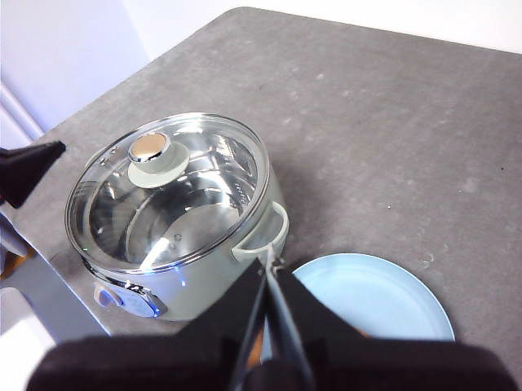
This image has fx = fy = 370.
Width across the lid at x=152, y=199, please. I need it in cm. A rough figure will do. Around 23 centimetres
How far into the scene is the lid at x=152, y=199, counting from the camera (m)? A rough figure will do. Around 0.52 metres
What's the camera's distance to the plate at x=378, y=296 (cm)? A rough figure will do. Around 43 centimetres
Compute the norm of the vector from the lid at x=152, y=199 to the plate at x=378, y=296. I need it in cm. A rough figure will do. Around 32 centimetres
